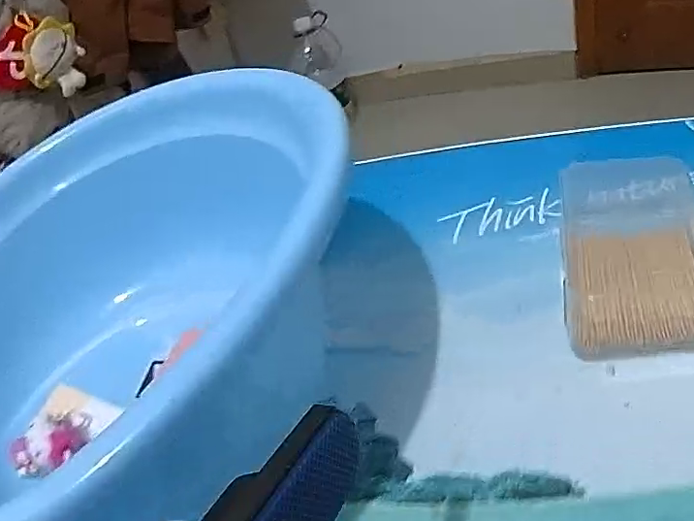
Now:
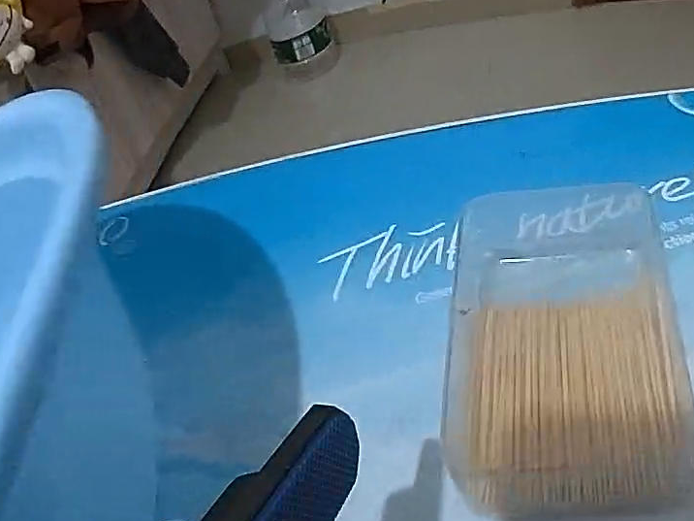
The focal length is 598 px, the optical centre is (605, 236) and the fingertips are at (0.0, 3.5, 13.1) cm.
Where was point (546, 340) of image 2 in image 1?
[621, 256]
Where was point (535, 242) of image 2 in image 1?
[607, 204]
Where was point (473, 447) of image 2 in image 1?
[578, 314]
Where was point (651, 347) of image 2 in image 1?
[691, 260]
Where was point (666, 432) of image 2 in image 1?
out of view
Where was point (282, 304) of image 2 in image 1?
[411, 247]
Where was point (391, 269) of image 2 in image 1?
[496, 224]
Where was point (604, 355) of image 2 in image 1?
[661, 264]
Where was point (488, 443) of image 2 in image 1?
[589, 312]
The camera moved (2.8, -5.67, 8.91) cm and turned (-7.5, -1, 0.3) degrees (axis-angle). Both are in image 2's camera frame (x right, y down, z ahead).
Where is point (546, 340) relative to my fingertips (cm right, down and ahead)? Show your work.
Match in image 1: (621, 256)
Lens distortion: small
With the camera's turn undone = (621, 256) rotated by (7.5, 1, -0.3) degrees = (631, 177)
Shift in y = 177 - 340 = -163 px
Pixels from centre = 177 - 236 = -59 px
Depth = (focal length * move down - pixels from centre * move ahead) / shift = (598 * (-5.67) - (-59) * 8.91) / (-163) = (-3390.66 - (-525.69)) / (-163) = -2864.97 / (-163) = 17.6 cm
Right of the camera = (x - centre x) * depth / focal length = (546 - 605) * 17.6 / 598 = -1.7 cm
Down from the camera = (y - centre y) * depth / focal length = (340 - 236) * 17.6 / 598 = 3.1 cm
From the fingertips = (right, down, depth) - fingertips = (-1.7, 3.1, 17.6) - (0.0, 3.5, 13.1) = (-1.7, -0.4, 4.5) cm
If I closed now, would that point be between the fingertips? no
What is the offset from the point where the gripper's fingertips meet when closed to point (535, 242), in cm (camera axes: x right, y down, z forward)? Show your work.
Match in image 1: (607, 204)
Lens distortion: small
With the camera's turn undone = (607, 204) rotated by (7.5, 1, -0.3) degrees = (617, 124)
Shift in y = 124 - 242 = -118 px
Pixels from centre = 124 - 236 = -112 px
Depth = (focal length * move down - pixels from centre * move ahead) / shift = (598 * (-5.67) - (-112) * 8.91) / (-118) = (-3390.66 - (-997.92)) / (-118) = -2392.74 / (-118) = 20.3 cm
Right of the camera = (x - centre x) * depth / focal length = (535 - 605) * 20.3 / 598 = -2.4 cm
Down from the camera = (y - centre y) * depth / focal length = (242 - 236) * 20.3 / 598 = 0.2 cm
From the fingertips = (right, down, depth) - fingertips = (-2.4, 0.2, 20.3) - (0.0, 3.5, 13.1) = (-2.4, -3.3, 7.2) cm
If I closed now, would that point be between the fingertips? no
